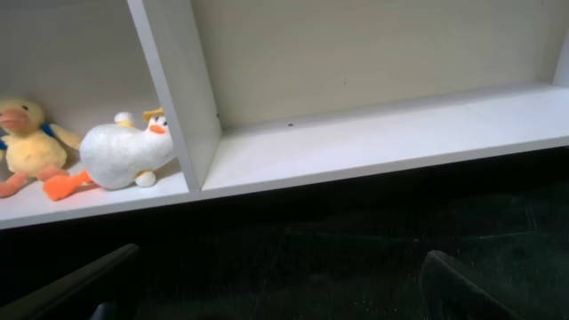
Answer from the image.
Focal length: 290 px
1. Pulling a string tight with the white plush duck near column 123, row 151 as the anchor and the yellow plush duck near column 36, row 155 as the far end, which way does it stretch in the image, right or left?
left
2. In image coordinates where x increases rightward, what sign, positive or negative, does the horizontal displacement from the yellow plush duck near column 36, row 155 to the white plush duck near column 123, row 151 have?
positive
